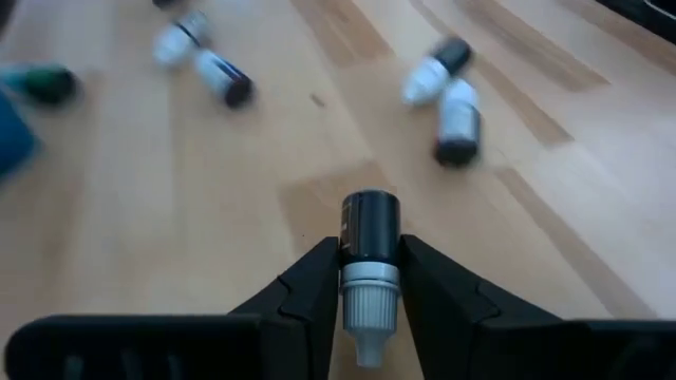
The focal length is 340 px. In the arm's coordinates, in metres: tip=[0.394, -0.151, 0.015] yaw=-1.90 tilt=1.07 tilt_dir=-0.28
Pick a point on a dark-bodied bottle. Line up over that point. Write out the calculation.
Dark-bodied bottle: pixel (371, 227)
Going straight down, the gripper lands at: (371, 252)
Offset right in the picture ≈ 0.000 m
Offset up in the picture ≈ 0.000 m
Picture right, in the arm's axes = (cos(yaw), sin(yaw)) = (cos(-1.90), sin(-1.90)) = (-0.323, -0.946)
Picture up, in the arm's axes = (-sin(yaw), cos(yaw)) = (0.946, -0.323)
Move = offset right * picture right + offset up * picture up = 0.000 * (-0.323, -0.946) + 0.000 * (0.946, -0.323) = (0.000, 0.000) m
New position = tip + move = (0.394, -0.151) + (0.000, 0.000) = (0.394, -0.151) m
Length of the move = sqrt(0.000^2 + 0.000^2) = 0.000 m
Lined up already (within 0.02 m)? 0.000 < 0.02, so yes
